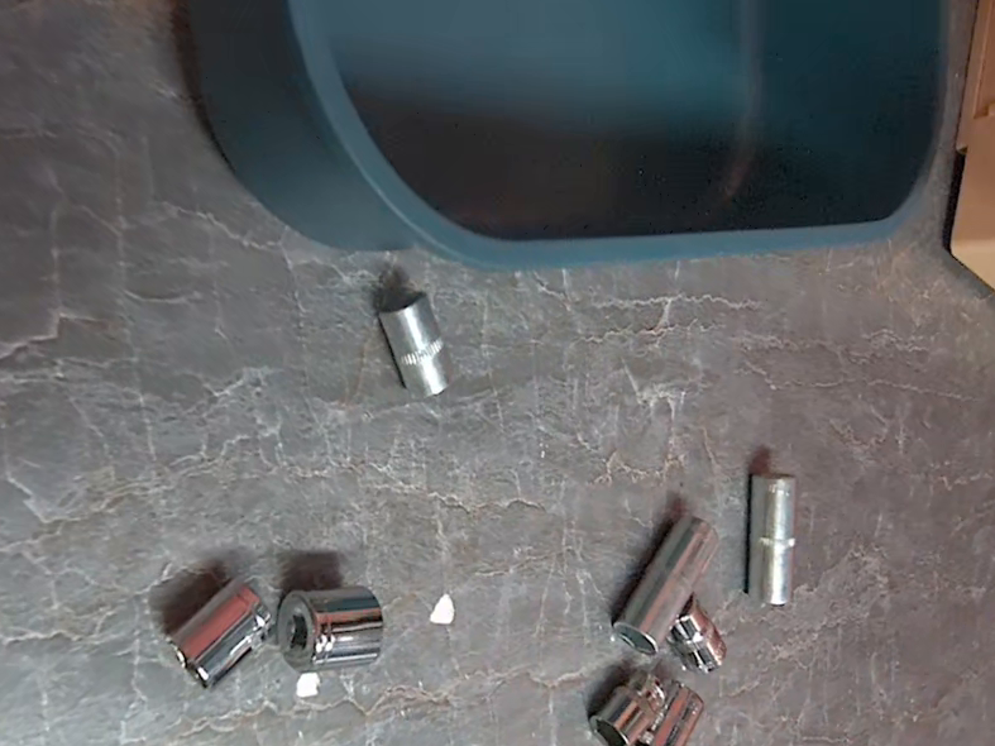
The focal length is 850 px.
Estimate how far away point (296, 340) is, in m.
0.219
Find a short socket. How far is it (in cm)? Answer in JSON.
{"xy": [219, 639], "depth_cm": 19.6}
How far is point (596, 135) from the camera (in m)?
0.271
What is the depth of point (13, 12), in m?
0.175
